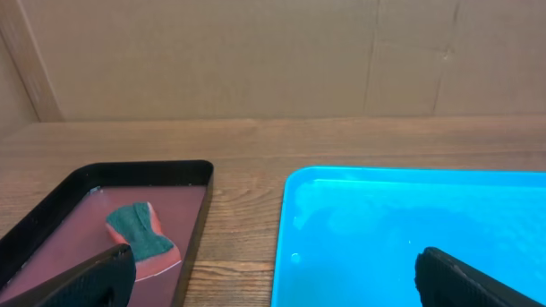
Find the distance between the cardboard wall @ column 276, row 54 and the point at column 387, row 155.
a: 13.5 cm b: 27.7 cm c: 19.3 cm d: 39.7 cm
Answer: b
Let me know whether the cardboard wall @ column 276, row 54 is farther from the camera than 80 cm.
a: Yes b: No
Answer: b
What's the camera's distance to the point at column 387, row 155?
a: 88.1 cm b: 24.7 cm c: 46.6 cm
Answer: c
